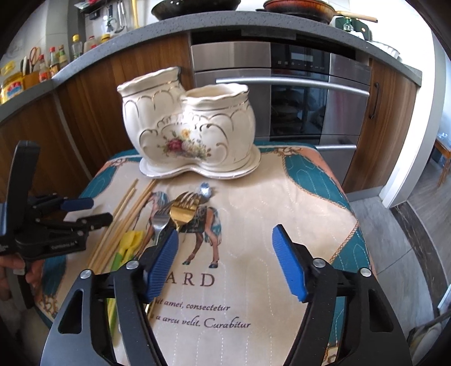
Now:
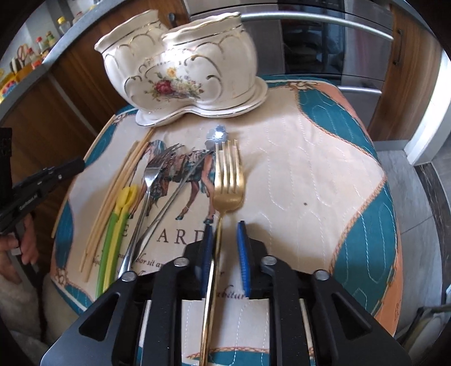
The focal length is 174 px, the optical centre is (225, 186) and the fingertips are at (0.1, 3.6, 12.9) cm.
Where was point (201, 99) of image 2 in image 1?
[206, 161]
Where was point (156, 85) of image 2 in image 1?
[168, 142]
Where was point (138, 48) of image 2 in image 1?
[159, 104]
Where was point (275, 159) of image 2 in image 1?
[267, 217]
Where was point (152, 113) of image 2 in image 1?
[158, 166]
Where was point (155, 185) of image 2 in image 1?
[162, 232]
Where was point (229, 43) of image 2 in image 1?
[238, 117]
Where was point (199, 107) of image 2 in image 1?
[202, 167]
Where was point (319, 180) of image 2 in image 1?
[303, 232]
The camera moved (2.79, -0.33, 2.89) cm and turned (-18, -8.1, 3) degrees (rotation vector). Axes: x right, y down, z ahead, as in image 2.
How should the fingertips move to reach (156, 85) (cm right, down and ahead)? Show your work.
Match in image 1: (168, 142)
Lens distortion: too large to triangulate
Estimated depth ≈ 15.2 cm
Right of the camera ≈ -7.4 cm
Down from the camera ≈ -10.7 cm
From the fingertips = (right, down, depth) - fingertips = (-7.4, -10.7, 15.2) - (0.1, 3.6, 12.9) = (-7.5, -14.3, 2.3) cm
Would closing now pinch that exact spot? no
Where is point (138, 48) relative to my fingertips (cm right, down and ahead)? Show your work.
Match in image 1: (159, 104)
Lens distortion: too large to triangulate
Estimated depth ≈ 11.4 cm
Right of the camera ≈ -8.6 cm
Down from the camera ≈ -13.5 cm
From the fingertips = (right, down, depth) - fingertips = (-8.6, -13.5, 11.4) - (0.1, 3.6, 12.9) = (-8.7, -17.1, -1.5) cm
Would closing now pinch that exact spot? no
